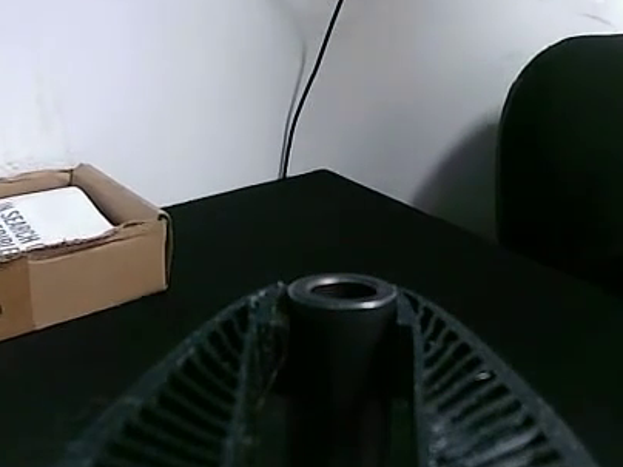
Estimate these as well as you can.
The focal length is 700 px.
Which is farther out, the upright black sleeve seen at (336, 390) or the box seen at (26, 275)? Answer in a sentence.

Comparing the upright black sleeve seen at (336, 390) with the box seen at (26, 275), the object at greater depth is the box.

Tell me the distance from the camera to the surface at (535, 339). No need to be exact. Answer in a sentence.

From the viewpoint of this photo, the surface at (535, 339) is 44 cm away.

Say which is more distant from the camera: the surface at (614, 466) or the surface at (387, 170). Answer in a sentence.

Between the surface at (614, 466) and the surface at (387, 170), the greater distance from the camera belongs to the surface at (387, 170).

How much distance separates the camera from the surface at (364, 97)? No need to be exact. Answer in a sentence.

Looking through the camera, the surface at (364, 97) is about 72 cm away.

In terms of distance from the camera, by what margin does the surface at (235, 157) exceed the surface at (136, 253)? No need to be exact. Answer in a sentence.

The additional distance from the camera to the surface at (235, 157), beyond the surface at (136, 253), is 19 cm.

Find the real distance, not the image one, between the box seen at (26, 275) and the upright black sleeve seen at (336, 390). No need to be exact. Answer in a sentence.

The box seen at (26, 275) and the upright black sleeve seen at (336, 390) are 31 cm apart.

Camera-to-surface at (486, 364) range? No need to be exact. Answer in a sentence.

Along the camera's viewing axis, the surface at (486, 364) is 11 cm out.

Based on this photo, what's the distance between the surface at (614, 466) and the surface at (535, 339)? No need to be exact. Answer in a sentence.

The vector from the surface at (614, 466) to the surface at (535, 339) has a length of 11 cm.

